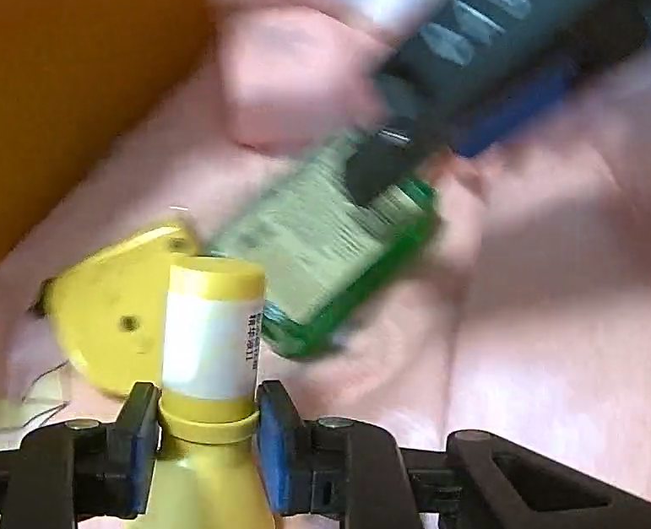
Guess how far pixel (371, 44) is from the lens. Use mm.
245 millimeters.

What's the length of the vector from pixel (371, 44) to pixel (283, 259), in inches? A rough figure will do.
4 inches.

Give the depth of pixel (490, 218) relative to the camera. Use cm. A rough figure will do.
23 centimeters.

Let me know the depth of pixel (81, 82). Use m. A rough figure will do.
0.22 meters.

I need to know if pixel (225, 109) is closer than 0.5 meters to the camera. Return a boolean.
True

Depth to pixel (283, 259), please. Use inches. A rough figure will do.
8 inches.

